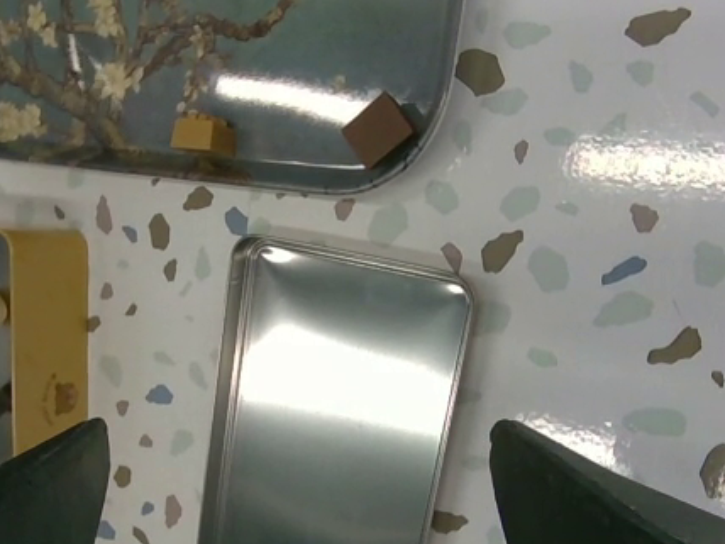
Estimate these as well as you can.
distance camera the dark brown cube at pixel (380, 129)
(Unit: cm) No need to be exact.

26 cm.

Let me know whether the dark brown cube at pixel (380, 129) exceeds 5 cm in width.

no

